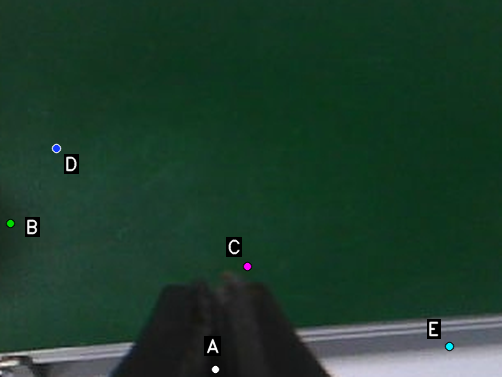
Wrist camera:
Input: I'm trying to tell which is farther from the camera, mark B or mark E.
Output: Mark E is the farther one.
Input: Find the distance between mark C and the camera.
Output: Looks like 261 millimeters.
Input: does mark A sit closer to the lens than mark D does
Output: Yes
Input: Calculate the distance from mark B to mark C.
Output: ~77 millimeters
